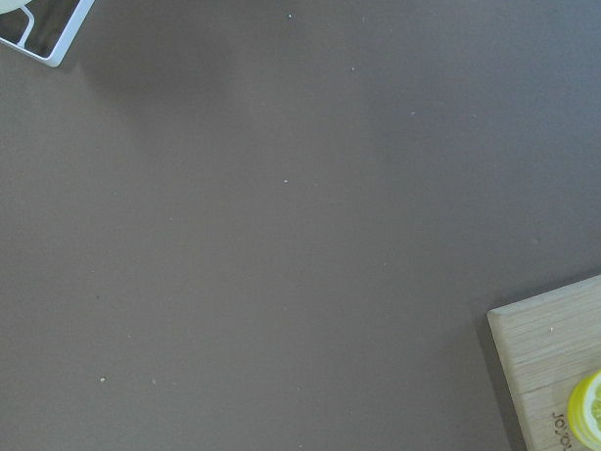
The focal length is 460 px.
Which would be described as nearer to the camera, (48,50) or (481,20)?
(48,50)

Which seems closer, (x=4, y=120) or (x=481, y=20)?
(x=4, y=120)

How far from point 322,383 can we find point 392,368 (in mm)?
56

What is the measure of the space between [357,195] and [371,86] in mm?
89

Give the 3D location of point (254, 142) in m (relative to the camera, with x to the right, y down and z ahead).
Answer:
(-0.036, -0.066, 0.360)

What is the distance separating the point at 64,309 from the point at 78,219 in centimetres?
6.9

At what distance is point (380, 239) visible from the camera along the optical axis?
0.361m

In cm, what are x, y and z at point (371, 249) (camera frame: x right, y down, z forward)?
(5.6, 1.9, 36.0)

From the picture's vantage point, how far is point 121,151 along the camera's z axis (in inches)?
13.88

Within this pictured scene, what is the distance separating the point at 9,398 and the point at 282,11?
1.198 ft

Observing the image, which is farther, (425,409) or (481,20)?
(481,20)

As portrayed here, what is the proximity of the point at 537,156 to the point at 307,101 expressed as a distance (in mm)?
194

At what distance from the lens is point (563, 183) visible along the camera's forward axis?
37.5 cm

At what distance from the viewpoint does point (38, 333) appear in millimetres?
340

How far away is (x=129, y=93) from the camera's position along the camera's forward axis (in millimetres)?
356

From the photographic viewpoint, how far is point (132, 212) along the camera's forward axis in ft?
1.149

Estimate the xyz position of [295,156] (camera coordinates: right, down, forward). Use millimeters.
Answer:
(-4, -55, 361)

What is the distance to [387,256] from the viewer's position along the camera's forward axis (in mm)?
361

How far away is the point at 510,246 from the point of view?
368 millimetres

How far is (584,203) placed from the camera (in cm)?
37.5

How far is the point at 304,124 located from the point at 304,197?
0.058 meters
